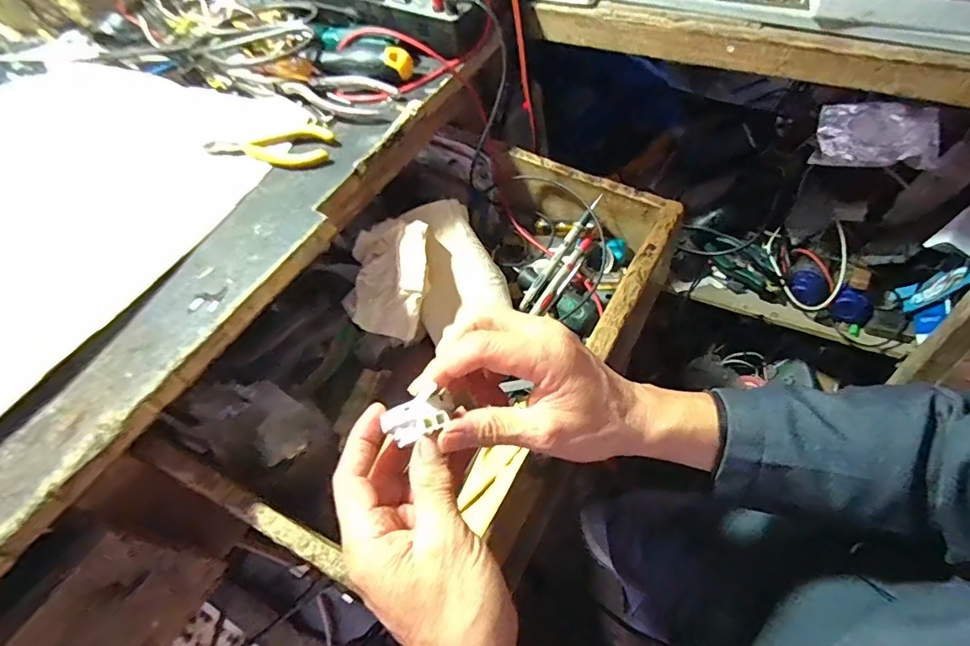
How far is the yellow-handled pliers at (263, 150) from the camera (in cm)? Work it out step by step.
Edge pixels: (207, 152), (329, 129)
Physical size across the line of sight ≈ 9.7 cm
Size in pixels = √((329 − 207)² + (152 − 129)²) = 124 px
Focal length ≈ 520 px
Distance from the camera = focal length × physical size / size in pixels = 520 × 9.7 / 124 = 40.7 cm
